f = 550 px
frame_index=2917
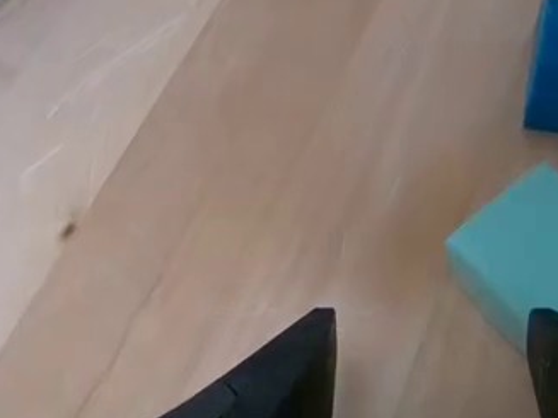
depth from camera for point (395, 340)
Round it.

~12 cm.

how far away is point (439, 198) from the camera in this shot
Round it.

~13 cm.

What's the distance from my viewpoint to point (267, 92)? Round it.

~16 cm.

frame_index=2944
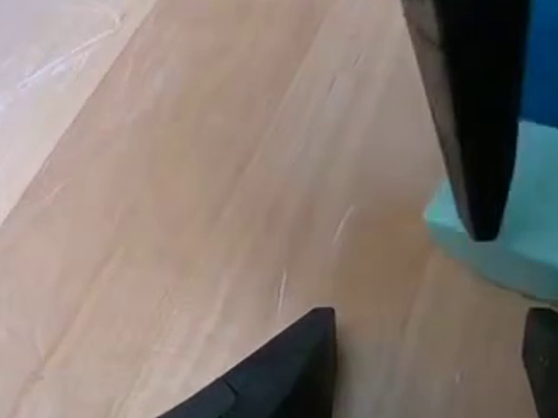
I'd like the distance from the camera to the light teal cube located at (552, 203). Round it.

~9 cm.

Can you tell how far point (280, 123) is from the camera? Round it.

~13 cm.

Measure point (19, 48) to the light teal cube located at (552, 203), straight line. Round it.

~14 cm.

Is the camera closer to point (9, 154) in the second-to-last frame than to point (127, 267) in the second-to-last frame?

No.

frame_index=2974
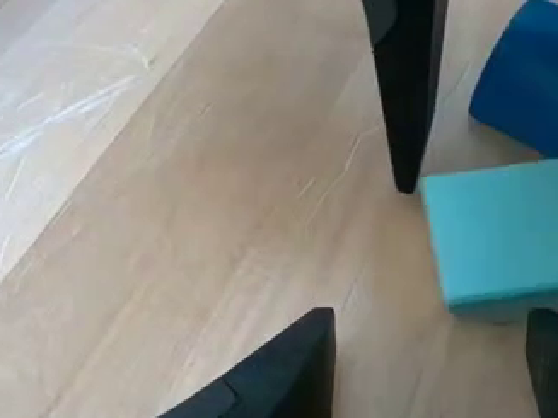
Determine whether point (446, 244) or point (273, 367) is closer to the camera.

Point (273, 367).

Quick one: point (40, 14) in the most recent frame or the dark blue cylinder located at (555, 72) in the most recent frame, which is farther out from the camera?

Point (40, 14) in the most recent frame.

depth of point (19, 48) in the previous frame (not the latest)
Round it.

~16 cm.

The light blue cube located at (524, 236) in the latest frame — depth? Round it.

~10 cm.

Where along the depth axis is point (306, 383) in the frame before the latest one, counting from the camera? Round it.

~8 cm.

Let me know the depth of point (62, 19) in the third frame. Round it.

~18 cm.

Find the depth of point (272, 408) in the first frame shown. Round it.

~7 cm.

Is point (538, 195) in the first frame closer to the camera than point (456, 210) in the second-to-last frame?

No.

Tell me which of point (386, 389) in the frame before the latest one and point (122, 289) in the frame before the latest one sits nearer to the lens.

Point (386, 389) in the frame before the latest one.

